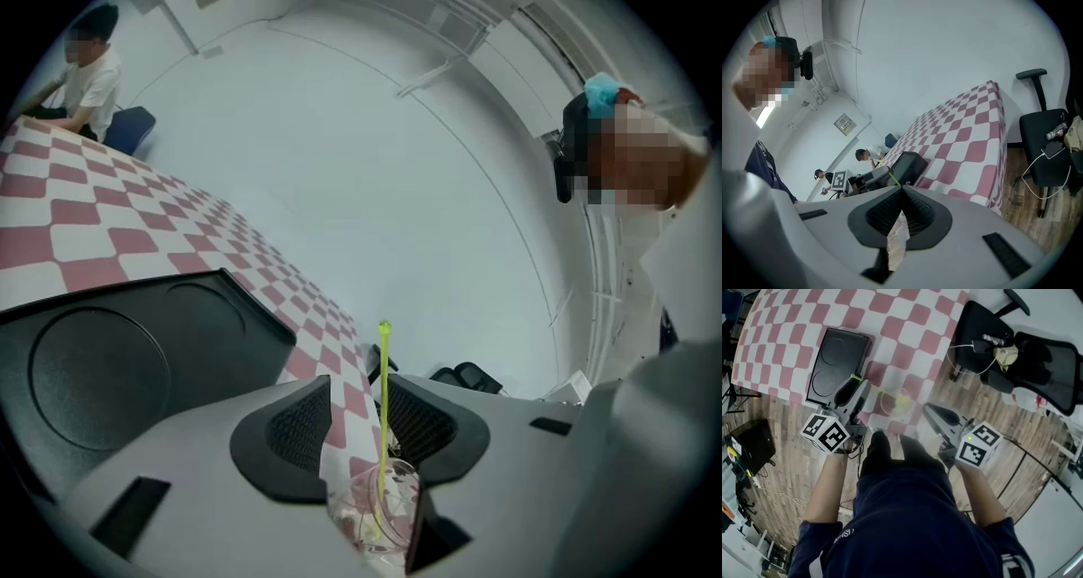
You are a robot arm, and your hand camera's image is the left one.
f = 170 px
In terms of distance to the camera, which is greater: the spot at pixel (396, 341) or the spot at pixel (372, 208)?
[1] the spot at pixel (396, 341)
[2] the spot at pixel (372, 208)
[1] the spot at pixel (396, 341)
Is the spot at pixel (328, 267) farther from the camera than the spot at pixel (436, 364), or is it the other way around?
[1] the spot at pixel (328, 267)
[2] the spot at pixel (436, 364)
[2] the spot at pixel (436, 364)
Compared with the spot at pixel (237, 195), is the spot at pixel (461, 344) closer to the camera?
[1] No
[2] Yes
[1] No
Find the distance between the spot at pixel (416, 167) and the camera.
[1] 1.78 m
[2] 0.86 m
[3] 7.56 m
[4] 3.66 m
[2] 0.86 m
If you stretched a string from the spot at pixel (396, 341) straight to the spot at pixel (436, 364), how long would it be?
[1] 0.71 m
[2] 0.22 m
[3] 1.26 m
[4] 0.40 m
[4] 0.40 m
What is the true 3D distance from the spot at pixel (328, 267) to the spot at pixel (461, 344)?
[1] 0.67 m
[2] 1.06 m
[2] 1.06 m
